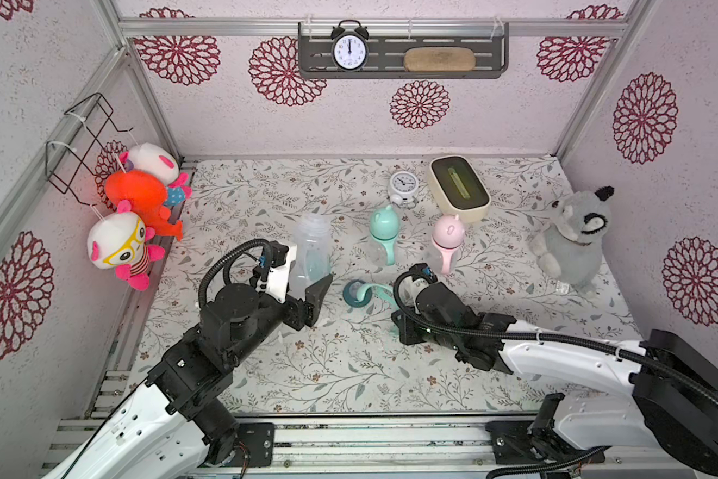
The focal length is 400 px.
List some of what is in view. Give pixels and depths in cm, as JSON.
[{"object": "white plush yellow glasses", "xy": [119, 240], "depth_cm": 81.2}, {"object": "orange red plush", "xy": [141, 188], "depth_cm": 90.5}, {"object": "white pink plush top", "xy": [144, 157], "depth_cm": 95.4}, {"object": "black alarm clock", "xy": [350, 50], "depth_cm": 91.6}, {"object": "black wire basket", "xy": [62, 163], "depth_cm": 73.7}]
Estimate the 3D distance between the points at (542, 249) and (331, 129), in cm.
65.7
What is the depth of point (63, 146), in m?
0.746
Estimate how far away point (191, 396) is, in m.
0.499
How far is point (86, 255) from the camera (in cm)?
80.1
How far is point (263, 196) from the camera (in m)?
1.149
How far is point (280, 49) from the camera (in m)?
1.010
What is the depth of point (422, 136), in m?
1.238
